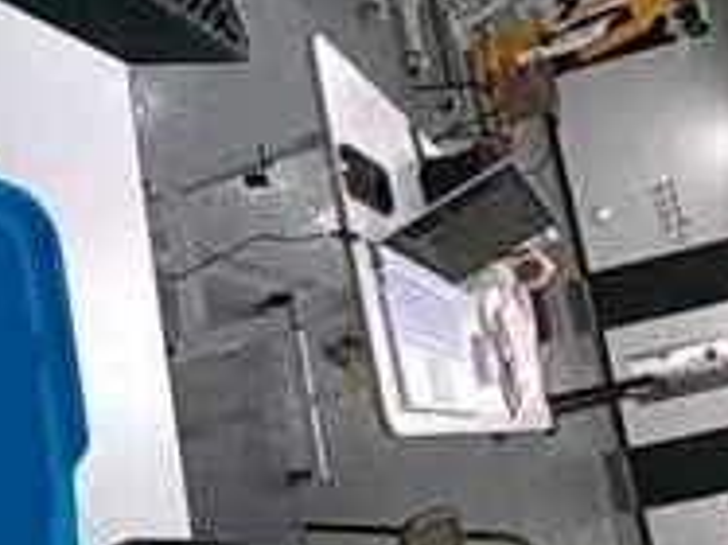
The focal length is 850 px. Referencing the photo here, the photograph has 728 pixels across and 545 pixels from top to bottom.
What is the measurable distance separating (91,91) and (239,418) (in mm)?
1656

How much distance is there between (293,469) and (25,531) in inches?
80.10

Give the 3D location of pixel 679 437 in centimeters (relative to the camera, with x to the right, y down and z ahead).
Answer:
(364.4, 193.8, 931.6)

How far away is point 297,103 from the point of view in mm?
3095

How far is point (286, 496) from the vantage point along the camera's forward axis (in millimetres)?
2319

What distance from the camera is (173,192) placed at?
4.724ft

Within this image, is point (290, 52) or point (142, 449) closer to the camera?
point (142, 449)

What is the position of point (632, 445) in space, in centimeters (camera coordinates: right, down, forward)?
(312.7, 204.2, 949.4)

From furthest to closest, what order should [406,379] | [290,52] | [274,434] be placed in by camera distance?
1. [290,52]
2. [274,434]
3. [406,379]

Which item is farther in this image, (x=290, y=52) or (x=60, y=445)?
(x=290, y=52)

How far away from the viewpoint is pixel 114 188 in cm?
61.4

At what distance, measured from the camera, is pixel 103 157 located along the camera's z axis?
24.10 inches

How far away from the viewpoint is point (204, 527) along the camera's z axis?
1950 mm

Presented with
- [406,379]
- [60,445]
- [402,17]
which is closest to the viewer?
[60,445]

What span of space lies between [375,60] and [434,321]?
2.918 meters

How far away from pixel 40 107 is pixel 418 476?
9.527 feet

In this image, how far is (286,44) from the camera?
311.9 cm

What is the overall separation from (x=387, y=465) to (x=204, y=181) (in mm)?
1859

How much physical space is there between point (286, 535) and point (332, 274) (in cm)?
102.4

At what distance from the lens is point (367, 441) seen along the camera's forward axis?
2918 millimetres

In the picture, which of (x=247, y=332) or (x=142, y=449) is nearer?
(x=142, y=449)

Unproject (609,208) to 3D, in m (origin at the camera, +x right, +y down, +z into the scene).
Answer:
(2.777, -0.740, 9.333)

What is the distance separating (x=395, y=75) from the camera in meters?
4.325
